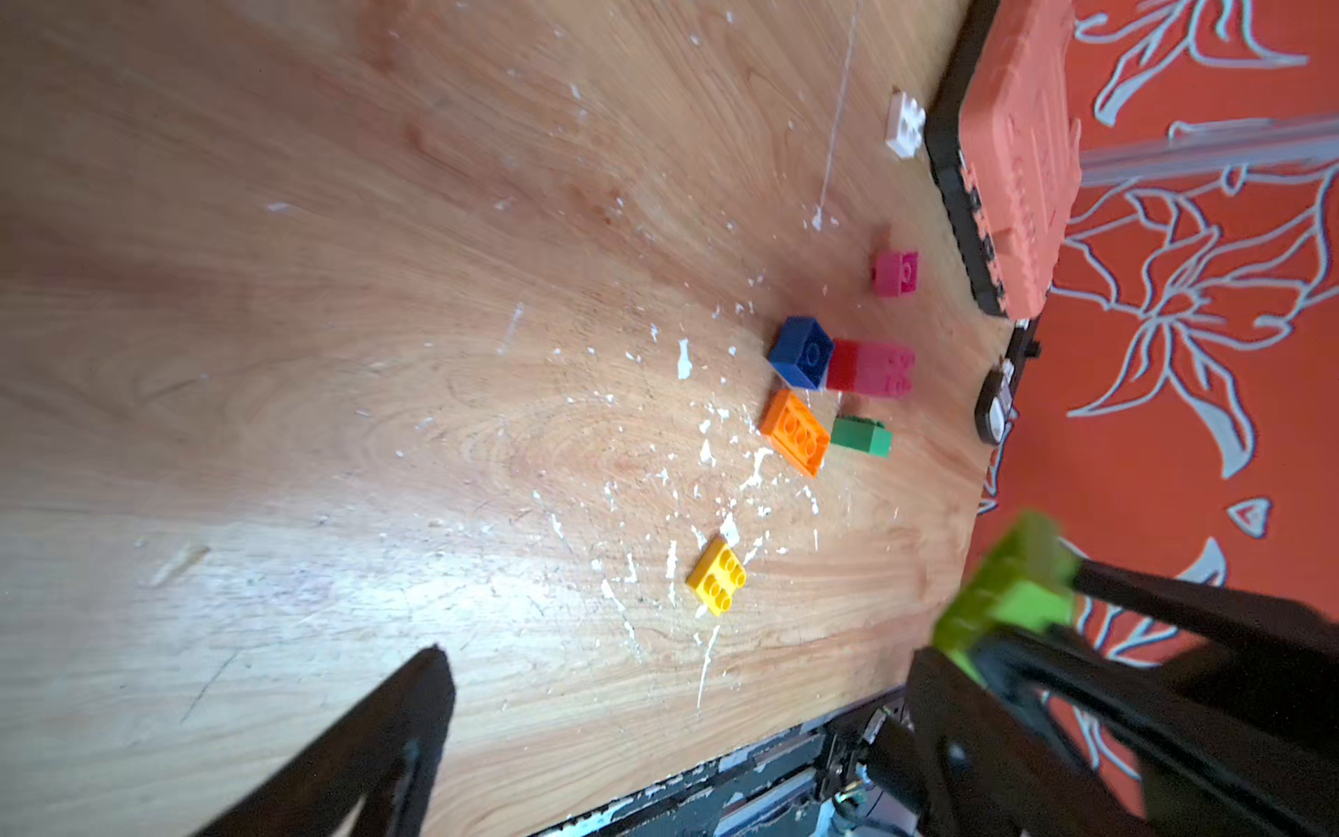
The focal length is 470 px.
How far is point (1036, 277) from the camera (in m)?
0.47
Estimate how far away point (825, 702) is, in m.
0.42
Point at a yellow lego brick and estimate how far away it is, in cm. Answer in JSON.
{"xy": [718, 577], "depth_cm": 27.7}
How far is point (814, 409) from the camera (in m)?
0.34
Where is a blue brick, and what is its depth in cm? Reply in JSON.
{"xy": [802, 353], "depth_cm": 28.0}
